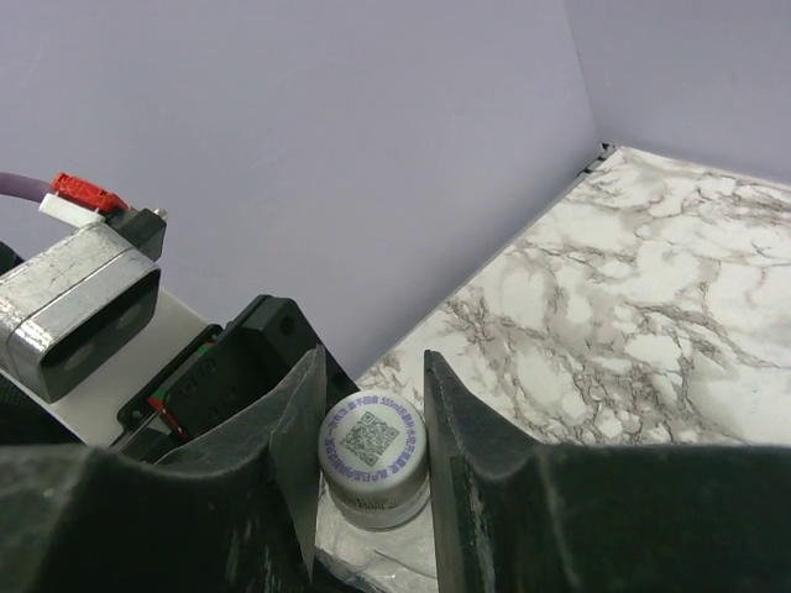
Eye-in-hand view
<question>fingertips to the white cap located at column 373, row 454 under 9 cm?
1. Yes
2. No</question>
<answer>1</answer>
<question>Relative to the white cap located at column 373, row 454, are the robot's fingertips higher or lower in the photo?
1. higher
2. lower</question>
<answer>1</answer>
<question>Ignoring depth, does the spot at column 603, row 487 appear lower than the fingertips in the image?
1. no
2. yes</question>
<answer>2</answer>
